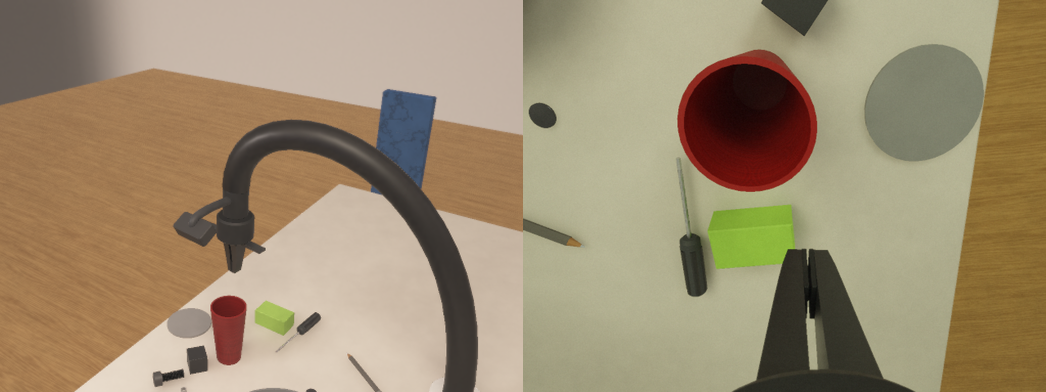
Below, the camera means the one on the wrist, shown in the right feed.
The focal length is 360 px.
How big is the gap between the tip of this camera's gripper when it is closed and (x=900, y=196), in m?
0.189

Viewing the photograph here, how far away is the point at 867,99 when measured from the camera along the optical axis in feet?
0.895

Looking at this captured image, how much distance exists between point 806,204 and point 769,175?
13.5cm

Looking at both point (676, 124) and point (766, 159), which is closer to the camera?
point (766, 159)

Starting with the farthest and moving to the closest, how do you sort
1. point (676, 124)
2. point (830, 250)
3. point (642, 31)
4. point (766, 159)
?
point (830, 250) > point (676, 124) > point (642, 31) > point (766, 159)

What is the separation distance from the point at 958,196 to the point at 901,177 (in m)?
0.057

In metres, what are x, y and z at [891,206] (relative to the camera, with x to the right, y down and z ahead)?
(0.095, 0.010, 0.322)

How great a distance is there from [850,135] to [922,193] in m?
0.086

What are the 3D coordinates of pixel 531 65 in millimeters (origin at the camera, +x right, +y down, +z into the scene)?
(-184, -95, 263)

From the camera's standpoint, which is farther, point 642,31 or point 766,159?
point 642,31

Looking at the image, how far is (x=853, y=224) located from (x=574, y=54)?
25.8cm

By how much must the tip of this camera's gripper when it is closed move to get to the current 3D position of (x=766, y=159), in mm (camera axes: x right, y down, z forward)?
(-19, -50, 52)

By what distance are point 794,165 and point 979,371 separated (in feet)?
6.399

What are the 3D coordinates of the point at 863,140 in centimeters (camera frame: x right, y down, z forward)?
(6.4, -4.5, 29.2)

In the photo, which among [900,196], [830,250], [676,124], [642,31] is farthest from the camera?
[830,250]

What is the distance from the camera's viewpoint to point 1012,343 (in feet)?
5.267

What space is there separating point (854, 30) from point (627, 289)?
31.5 centimetres

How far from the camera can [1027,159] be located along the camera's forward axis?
1187mm

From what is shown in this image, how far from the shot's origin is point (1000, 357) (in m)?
1.648

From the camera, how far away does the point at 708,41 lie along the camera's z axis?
0.256 meters

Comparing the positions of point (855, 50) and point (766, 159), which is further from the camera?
point (855, 50)

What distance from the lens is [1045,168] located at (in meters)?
1.205

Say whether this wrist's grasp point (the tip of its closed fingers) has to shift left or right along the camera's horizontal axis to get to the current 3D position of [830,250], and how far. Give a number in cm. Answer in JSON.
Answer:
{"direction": "right", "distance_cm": 3.4}

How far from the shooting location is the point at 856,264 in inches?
13.85

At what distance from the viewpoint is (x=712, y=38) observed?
0.256 m

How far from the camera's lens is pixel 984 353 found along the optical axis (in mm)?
1634
